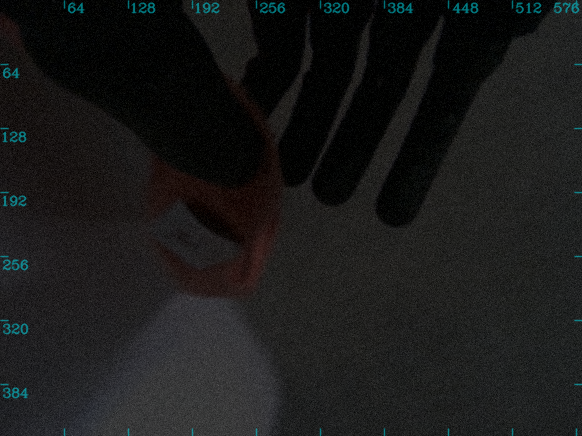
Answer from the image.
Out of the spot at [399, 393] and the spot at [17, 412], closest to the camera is the spot at [17, 412].
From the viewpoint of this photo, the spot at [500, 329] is 55.3 centimeters away.
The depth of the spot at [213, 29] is 54.8 centimeters.
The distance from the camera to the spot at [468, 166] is 53.0 centimeters.
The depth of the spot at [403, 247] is 55.5 centimeters.
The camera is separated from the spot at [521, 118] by 51.3 centimeters.
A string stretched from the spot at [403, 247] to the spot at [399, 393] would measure 24.6 centimeters.
